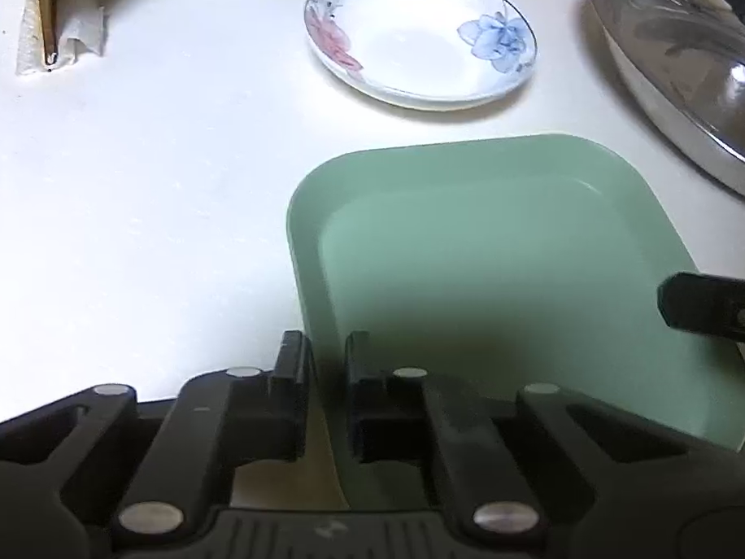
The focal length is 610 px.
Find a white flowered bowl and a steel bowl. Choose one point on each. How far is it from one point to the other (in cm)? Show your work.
White flowered bowl: at (415, 36), depth ≈ 27.7 cm
Steel bowl: at (731, 72), depth ≈ 28.0 cm
Offset in the image plane ≈ 18.6 cm
Depth offset = 28.0 - 27.7 = 0.3 cm
Total distance = sqrt(offset in the image plane^2 + depth offset^2) = sqrt(18.6^2 + 0.3^2) = 18.6 cm
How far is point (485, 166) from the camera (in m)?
0.22
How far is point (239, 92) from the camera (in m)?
0.24
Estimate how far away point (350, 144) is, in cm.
22.9
